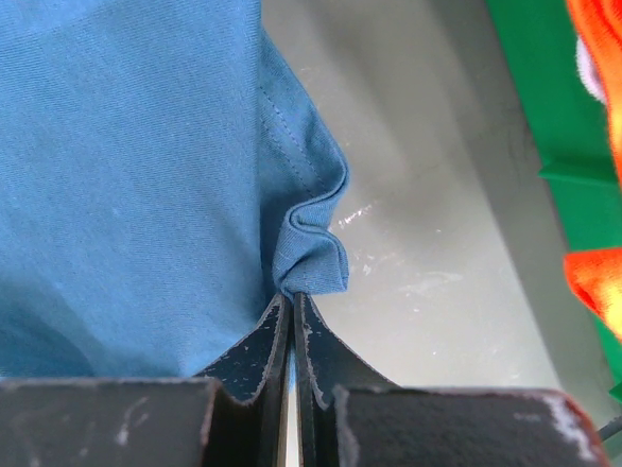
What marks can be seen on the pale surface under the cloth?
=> White scuffs and scratches
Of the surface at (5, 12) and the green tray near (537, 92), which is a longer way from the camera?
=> The green tray near (537, 92)
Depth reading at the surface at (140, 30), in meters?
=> 0.132 m
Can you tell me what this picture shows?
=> A dark two-jawed gripper is at the edge of a piece of blue fabric lying on a pale grey surface, with a green object and orange fabric off to the right.
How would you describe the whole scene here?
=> Blue fabric covers the left side of a scuffed grey surface, and its folded edge sits at the tips of a dark gripper reaching in from the bottom. On the right there is a bright green container-like object with orange fabric hanging over it.
